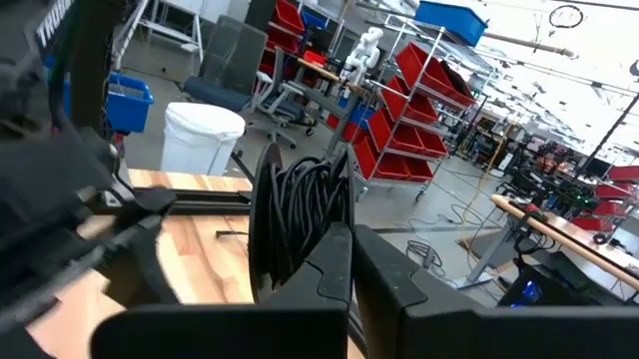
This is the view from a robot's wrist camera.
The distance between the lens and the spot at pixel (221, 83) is 2.88 metres.
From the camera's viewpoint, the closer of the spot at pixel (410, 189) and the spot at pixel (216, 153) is the spot at pixel (216, 153).
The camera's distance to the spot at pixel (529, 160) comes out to 5.00 metres.
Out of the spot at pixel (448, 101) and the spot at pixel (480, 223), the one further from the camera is the spot at pixel (480, 223).
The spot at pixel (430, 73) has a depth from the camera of 3.04 metres.
